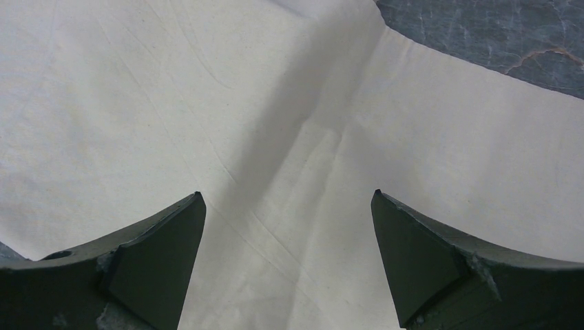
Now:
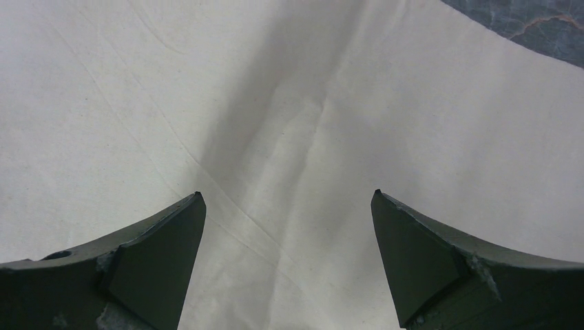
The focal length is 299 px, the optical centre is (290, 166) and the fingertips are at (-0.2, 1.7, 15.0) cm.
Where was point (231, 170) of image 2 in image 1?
[259, 191]
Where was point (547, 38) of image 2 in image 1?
[544, 69]
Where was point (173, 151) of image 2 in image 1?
[215, 173]
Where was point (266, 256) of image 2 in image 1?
[287, 273]
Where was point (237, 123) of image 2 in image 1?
[266, 150]
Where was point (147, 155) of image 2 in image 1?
[193, 175]
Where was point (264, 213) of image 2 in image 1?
[285, 231]
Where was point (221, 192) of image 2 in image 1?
[249, 211]
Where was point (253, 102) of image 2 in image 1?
[280, 132]
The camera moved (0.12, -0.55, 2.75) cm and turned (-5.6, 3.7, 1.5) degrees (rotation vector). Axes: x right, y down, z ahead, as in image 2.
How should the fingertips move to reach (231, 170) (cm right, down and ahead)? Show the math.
Match in image 1: (259, 191)
Lens distortion: small
Corrected for the turn = (259, 191) rotated by (5.6, -3.7, -1.5) degrees = (240, 163)
Disparity in x = 240 - 231 = 9 px, too small to triangulate
Depth by eye: about 24.0 cm
Right of the camera = (x - centre x) * depth / focal length = (231 - 290) * 24.0 / 299 = -4.7 cm
Down from the camera = (y - centre y) * depth / focal length = (170 - 166) * 24.0 / 299 = 0.3 cm
Offset = (right, down, depth) - fingertips = (-4.7, 0.3, 24.0) - (-0.2, 1.7, 15.0) = (-4.5, -1.4, 9.0) cm
If I closed now, would that point be between the fingertips? no
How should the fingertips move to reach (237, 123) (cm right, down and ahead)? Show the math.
Match in image 1: (266, 150)
Lens distortion: small
Corrected for the turn = (266, 150) rotated by (5.6, -3.7, -1.5) degrees = (245, 121)
Disparity in x = 245 - 237 = 8 px, too small to triangulate
Depth by eye: about 24.4 cm
Right of the camera = (x - centre x) * depth / focal length = (237 - 290) * 24.4 / 299 = -4.3 cm
Down from the camera = (y - centre y) * depth / focal length = (123 - 166) * 24.4 / 299 = -3.5 cm
Offset = (right, down, depth) - fingertips = (-4.3, -3.5, 24.4) - (-0.2, 1.7, 15.0) = (-4.1, -5.2, 9.4) cm
If I closed now, would that point be between the fingertips? no
